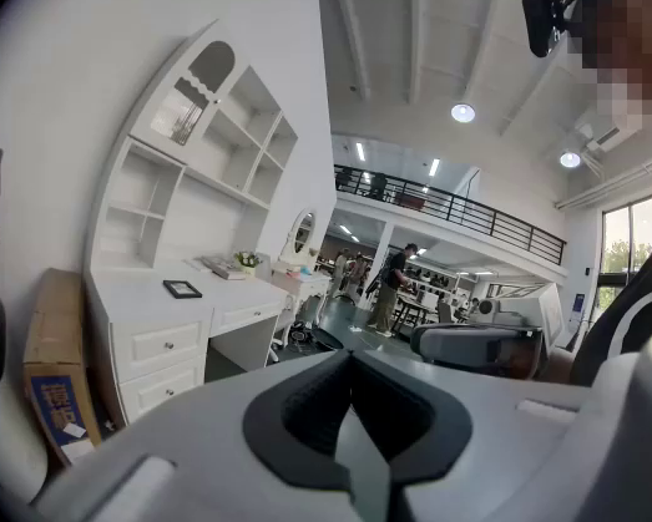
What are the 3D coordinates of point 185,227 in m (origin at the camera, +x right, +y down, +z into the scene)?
(-0.890, -0.208, 1.052)

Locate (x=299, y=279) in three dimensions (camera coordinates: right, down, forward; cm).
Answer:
(-27.8, 19.7, 198.3)

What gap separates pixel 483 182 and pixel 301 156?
5.49 metres

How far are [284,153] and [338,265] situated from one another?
13.218 feet

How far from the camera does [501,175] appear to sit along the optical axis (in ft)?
12.12

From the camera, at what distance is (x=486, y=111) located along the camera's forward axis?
3.13 m

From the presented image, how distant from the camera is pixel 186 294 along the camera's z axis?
0.67 metres

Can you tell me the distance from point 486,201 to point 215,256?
248.10 inches

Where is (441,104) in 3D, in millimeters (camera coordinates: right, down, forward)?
(3036, -4361, 3632)

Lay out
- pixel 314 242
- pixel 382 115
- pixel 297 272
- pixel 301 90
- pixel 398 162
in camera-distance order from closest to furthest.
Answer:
1. pixel 301 90
2. pixel 297 272
3. pixel 314 242
4. pixel 382 115
5. pixel 398 162

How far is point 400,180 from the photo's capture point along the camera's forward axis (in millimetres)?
4831

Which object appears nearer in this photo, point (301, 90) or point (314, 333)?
point (301, 90)

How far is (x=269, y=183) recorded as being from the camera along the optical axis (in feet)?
4.54

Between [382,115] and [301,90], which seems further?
[382,115]

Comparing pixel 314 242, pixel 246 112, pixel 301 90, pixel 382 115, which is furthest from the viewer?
pixel 382 115

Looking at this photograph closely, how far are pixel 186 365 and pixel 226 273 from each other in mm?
573

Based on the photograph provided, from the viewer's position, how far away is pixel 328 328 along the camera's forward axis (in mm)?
2884

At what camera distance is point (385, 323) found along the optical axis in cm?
309.5

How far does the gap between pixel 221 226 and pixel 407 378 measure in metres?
1.52

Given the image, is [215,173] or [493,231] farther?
[493,231]

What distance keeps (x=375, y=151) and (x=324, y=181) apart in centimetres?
389.5

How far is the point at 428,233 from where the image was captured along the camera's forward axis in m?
4.40

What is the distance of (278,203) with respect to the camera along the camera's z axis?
73.15 inches
